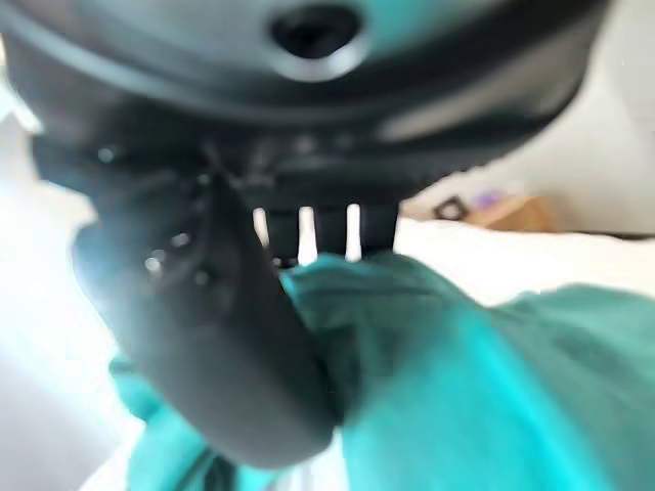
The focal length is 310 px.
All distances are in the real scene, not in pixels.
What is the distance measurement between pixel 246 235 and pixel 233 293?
0.012 m

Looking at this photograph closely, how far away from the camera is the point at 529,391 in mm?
76

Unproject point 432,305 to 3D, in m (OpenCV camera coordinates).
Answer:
(0.033, 0.016, 0.097)

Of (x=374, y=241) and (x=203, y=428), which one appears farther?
(x=374, y=241)

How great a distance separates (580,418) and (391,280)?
61 millimetres

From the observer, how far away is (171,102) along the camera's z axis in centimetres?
4.7

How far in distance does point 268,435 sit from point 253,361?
25mm

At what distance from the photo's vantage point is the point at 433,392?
0.272 ft

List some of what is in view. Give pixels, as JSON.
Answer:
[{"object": "teal cloth", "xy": [461, 377]}]

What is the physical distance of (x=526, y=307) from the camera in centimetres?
13.9

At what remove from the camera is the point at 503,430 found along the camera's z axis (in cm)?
7.5

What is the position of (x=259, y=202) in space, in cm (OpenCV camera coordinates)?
(-1.7, -1.3, 7.6)

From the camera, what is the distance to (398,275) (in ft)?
0.374

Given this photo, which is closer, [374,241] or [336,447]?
[336,447]

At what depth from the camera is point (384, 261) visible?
0.126 metres

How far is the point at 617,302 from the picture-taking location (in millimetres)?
136

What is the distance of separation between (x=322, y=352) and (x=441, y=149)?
0.066 meters

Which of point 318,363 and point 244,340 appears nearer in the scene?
point 244,340
